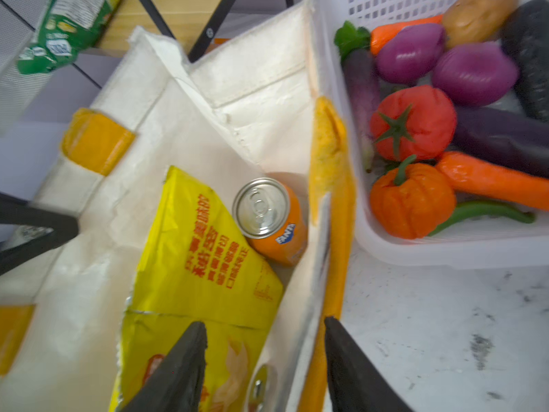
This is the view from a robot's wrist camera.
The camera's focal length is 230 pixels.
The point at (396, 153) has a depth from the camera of 251 mm.
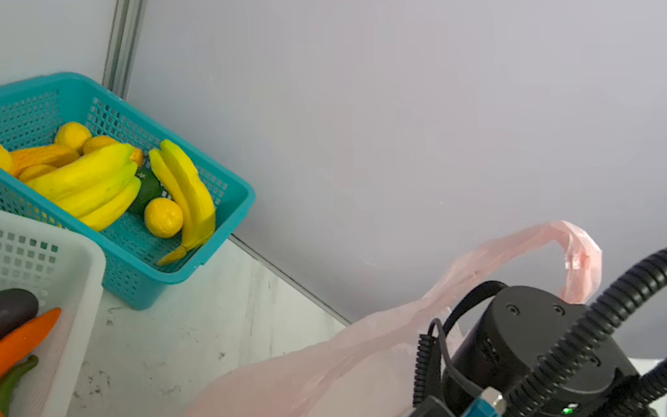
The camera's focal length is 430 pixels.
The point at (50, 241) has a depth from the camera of 441 mm.
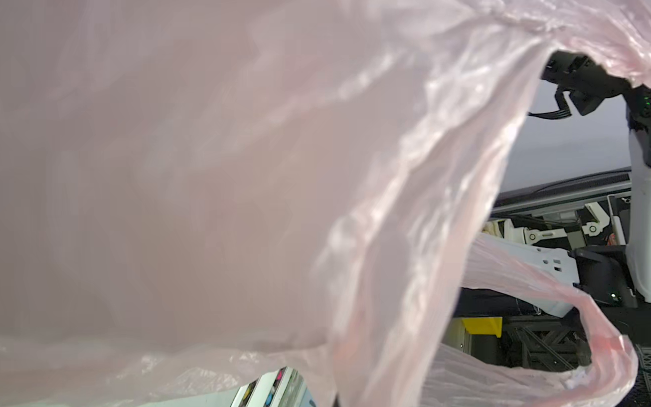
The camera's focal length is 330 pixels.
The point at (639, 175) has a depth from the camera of 250 mm.
